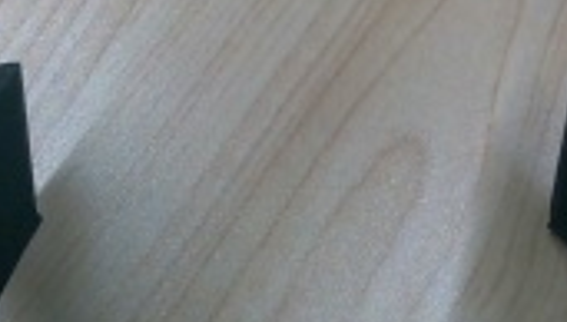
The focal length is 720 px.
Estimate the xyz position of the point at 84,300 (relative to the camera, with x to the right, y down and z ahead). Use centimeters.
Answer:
(-2.7, 1.9, 9.8)

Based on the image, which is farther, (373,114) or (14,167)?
(373,114)

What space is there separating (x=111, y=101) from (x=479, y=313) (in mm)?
61

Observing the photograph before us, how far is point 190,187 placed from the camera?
10.5cm

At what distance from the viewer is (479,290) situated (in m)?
0.103

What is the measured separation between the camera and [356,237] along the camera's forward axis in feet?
0.342

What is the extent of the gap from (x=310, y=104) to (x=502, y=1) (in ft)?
0.126

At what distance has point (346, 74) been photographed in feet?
0.373

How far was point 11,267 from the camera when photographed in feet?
0.303

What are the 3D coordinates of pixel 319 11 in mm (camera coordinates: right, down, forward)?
(6, -25, 118)

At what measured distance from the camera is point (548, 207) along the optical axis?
108 millimetres

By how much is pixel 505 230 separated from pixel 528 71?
0.027 meters

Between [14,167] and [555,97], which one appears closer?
[14,167]

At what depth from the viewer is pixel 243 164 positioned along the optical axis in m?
0.107

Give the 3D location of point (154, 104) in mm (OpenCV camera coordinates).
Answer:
(-20, -9, 109)

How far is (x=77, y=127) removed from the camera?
0.107 m

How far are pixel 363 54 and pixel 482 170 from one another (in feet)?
0.084

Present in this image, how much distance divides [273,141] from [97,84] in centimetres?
2.9

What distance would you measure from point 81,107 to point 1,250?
0.106 feet

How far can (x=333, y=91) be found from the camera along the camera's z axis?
0.369ft
